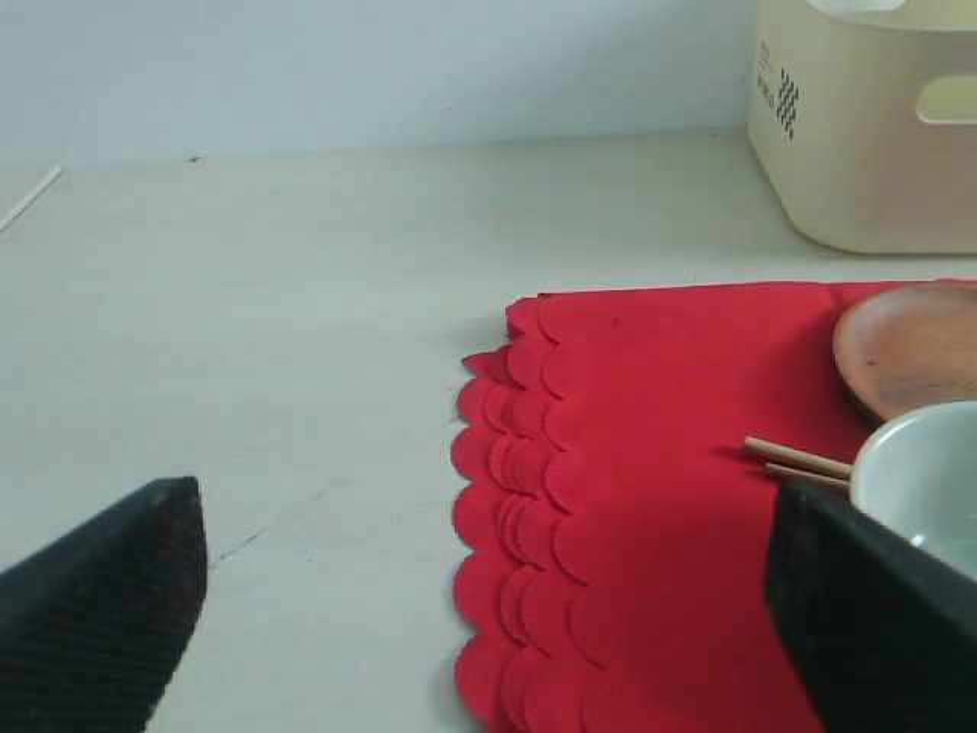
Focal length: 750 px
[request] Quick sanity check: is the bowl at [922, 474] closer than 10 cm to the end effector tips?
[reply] No.
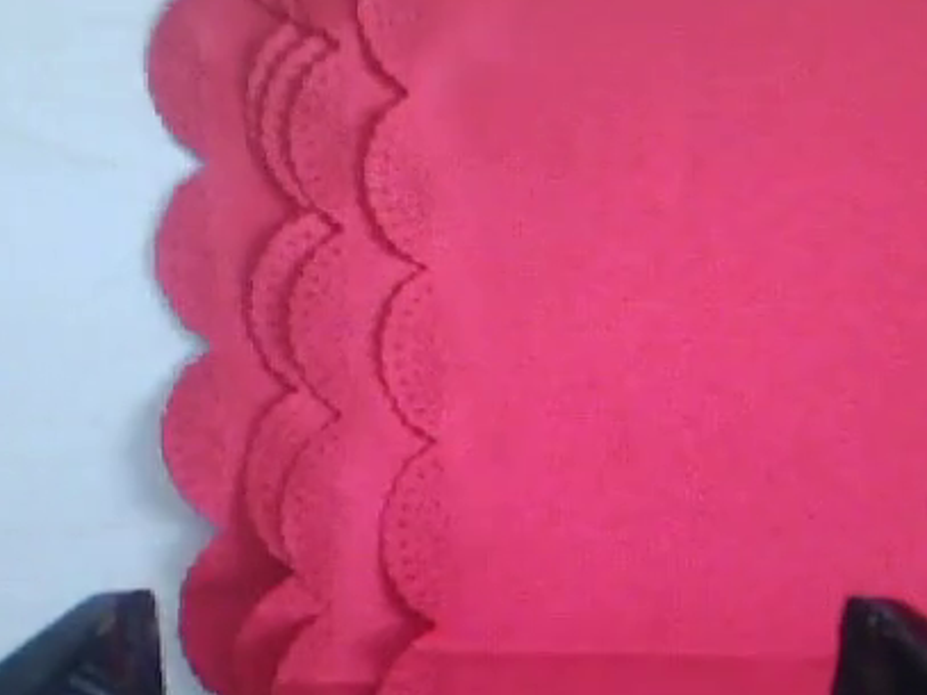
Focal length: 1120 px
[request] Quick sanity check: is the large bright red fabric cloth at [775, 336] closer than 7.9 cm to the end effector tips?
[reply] No.
